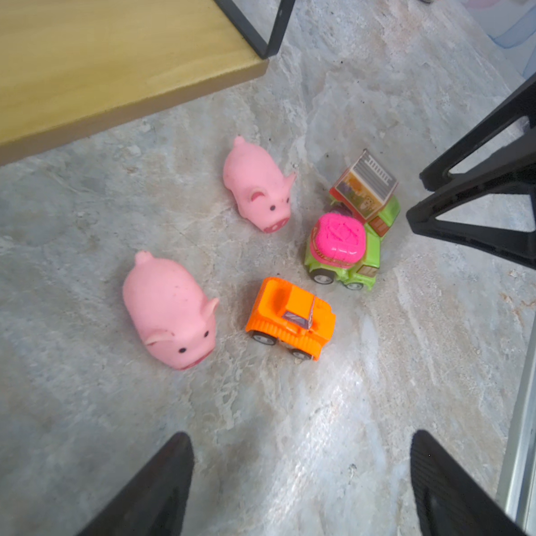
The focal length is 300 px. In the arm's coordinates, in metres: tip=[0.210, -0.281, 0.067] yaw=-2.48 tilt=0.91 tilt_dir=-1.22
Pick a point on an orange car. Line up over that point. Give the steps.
Orange car: pixel (291, 318)
Where the gripper would land: (253, 433)
Offset right in the image: about 0.009 m
Offset up in the image: about 0.047 m
Image right, in the arm's axes = (cos(yaw), sin(yaw)) = (cos(-2.48), sin(-2.48)) = (-0.789, -0.614)
Image up, in the arm's axes = (-sin(yaw), cos(yaw)) = (0.614, -0.789)
Move = offset right * image right + offset up * image up = 0.009 * (-0.789, -0.614) + 0.047 * (0.614, -0.789) = (0.022, -0.043) m
Target = tip + move = (0.210, -0.281) + (0.022, -0.043) = (0.232, -0.324) m
Length of the move = sqrt(0.022^2 + (-0.043)^2) = 0.048 m
Lined up to begin with (within 0.02 m)? 0.048 >= 0.02, so no
